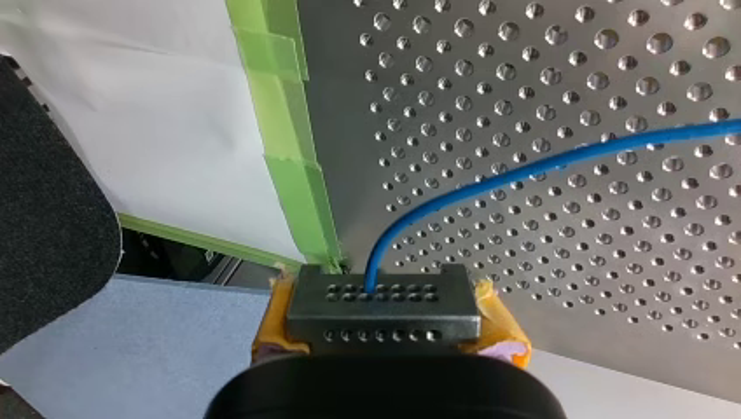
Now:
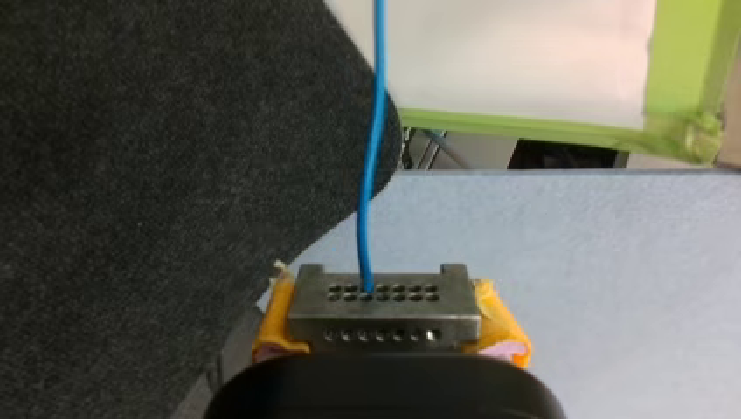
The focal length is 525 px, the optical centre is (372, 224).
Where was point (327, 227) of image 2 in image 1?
[45, 321]
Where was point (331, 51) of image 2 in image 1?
[56, 163]
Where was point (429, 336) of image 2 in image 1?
moved
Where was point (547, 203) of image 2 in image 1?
[243, 315]
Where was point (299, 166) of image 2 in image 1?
[16, 262]
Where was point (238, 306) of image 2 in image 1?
out of view
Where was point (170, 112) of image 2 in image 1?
out of view
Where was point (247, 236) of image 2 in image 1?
out of view
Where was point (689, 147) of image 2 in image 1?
hidden
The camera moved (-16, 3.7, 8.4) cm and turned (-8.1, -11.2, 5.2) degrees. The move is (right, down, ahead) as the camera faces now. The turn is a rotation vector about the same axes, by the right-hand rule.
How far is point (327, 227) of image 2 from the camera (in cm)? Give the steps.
Same point in image 1: (45, 321)
Lens distortion: small
With the camera's turn undone = (45, 321) rotated by (8.1, 11.2, -5.2) degrees = (183, 262)
Disparity in x = 183 − 327 = -144 px
Pixels from centre = 183 − 372 = -189 px
Depth = (focal length × move right − pixels from centre × move ahead) / disparity = (525 × (-16) − (-189) × 8.4) / (-144) = (-8400 − (-1587.6)) / (-144) = -6812.4 / (-144) = 47.3 cm
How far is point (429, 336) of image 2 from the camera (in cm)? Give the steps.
Same point in image 1: it moved, so can't triangulate
Depth ≈ 11.1 cm
